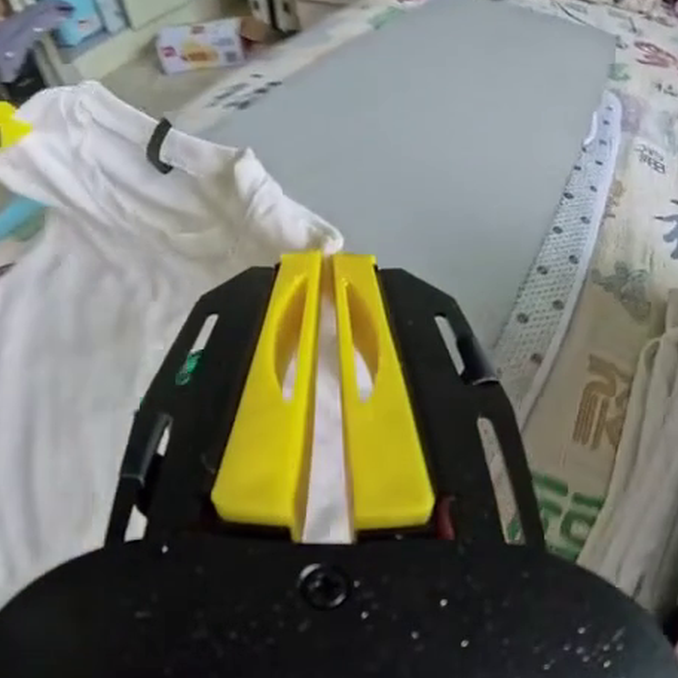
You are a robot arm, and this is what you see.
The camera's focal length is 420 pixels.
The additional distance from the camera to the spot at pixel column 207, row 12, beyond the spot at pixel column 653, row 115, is 142.0 centimetres.
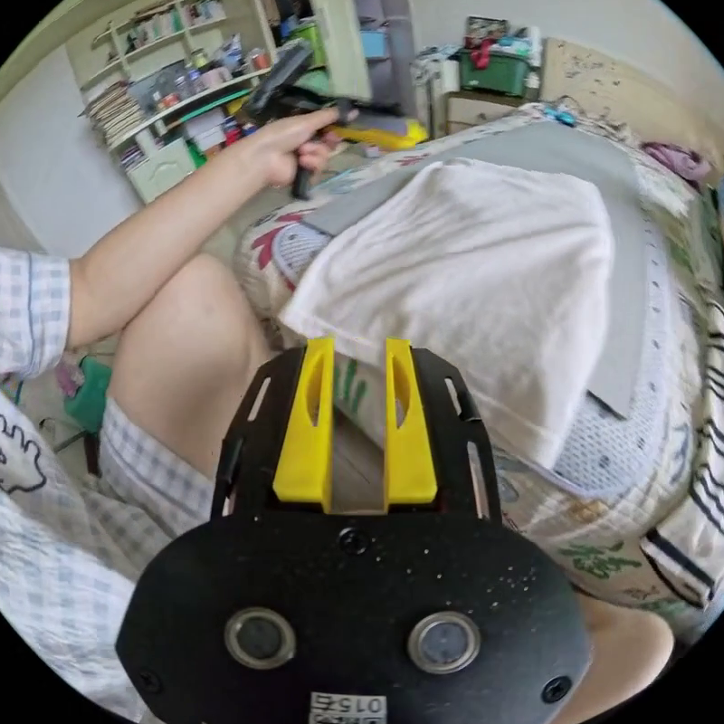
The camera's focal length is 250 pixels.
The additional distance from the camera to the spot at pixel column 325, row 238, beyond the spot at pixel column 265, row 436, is 23.6 centimetres.
